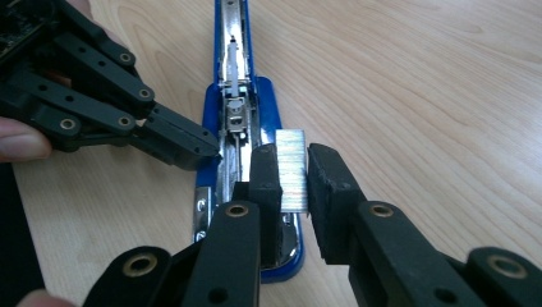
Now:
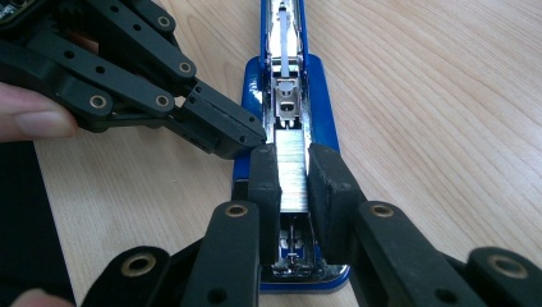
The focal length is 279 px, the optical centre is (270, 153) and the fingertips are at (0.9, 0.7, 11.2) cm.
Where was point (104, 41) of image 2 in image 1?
[75, 76]
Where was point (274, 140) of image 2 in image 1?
[224, 149]
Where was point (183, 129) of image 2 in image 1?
[145, 145]
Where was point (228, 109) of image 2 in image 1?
[183, 125]
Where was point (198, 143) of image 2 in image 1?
[160, 157]
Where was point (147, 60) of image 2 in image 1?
[113, 90]
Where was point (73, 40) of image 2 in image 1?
[48, 77]
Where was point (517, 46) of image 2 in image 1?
[437, 59]
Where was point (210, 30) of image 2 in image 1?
[176, 62]
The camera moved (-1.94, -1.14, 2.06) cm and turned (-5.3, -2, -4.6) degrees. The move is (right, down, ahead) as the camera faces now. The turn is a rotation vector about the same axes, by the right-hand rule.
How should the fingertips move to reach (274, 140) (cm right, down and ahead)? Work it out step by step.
In image 1: (224, 149)
Lens distortion: small
Without the rotation = (224, 149) rotated by (5.3, 2, 4.6) degrees = (235, 120)
Parallax in x = 235 - 274 = -39 px
Pixels from centre = 235 - 270 = -35 px
Depth = (focal length * move right - pixels from centre * move ahead) / parallax = (279 * (-1.94) - (-35) * 2.06) / (-39) = (-541.26 - (-72.1)) / (-39) = -469.16 / (-39) = 12.0 cm
Right of the camera = (x - centre x) * depth / focal length = (274 - 270) * 12.0 / 279 = 0.2 cm
Down from the camera = (y - centre y) * depth / focal length = (140 - 153) * 12.0 / 279 = -0.6 cm
Offset = (right, down, depth) - fingertips = (0.2, -0.6, 12.0) - (0.9, 0.7, 11.2) = (-0.7, -1.3, 0.8) cm
If I closed now, would that point be between the fingertips? maybe
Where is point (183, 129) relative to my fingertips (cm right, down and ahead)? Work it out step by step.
In image 1: (145, 145)
Lens distortion: small
Without the rotation = (145, 145) rotated by (5.3, 2, 4.6) degrees = (158, 110)
Parallax in x = 158 - 183 = -25 px
Pixels from centre = 158 - 270 = -112 px
Depth = (focal length * move right - pixels from centre * move ahead) / parallax = (279 * (-1.94) - (-112) * 2.06) / (-25) = (-541.26 - (-230.72)) / (-25) = -310.54 / (-25) = 12.4 cm
Right of the camera = (x - centre x) * depth / focal length = (183 - 270) * 12.4 / 279 = -3.9 cm
Down from the camera = (y - centre y) * depth / focal length = (129 - 153) * 12.4 / 279 = -1.1 cm
Offset = (right, down, depth) - fingertips = (-3.9, -1.1, 12.4) - (0.9, 0.7, 11.2) = (-4.8, -1.8, 1.2) cm
If I closed now, would that point be between the fingertips? no
